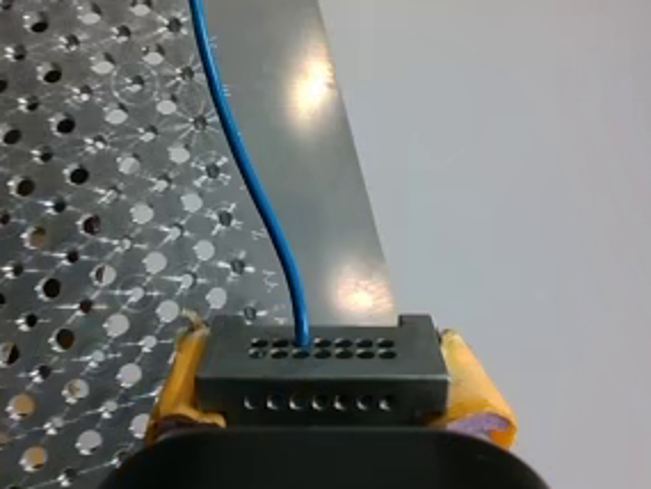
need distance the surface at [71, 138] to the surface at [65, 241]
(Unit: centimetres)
approx 4.0 centimeters

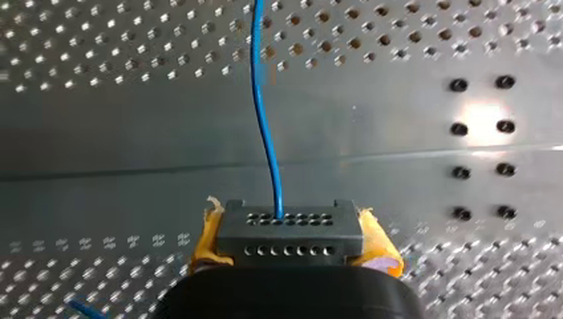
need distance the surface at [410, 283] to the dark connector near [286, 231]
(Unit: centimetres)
approx 21.9 centimeters

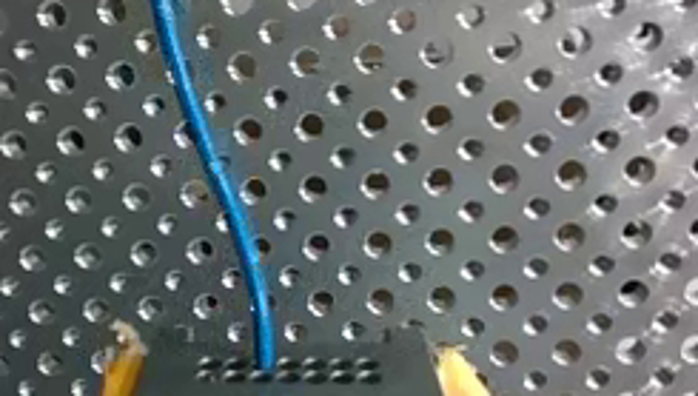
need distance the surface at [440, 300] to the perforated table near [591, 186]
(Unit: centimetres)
approx 6.0 centimeters

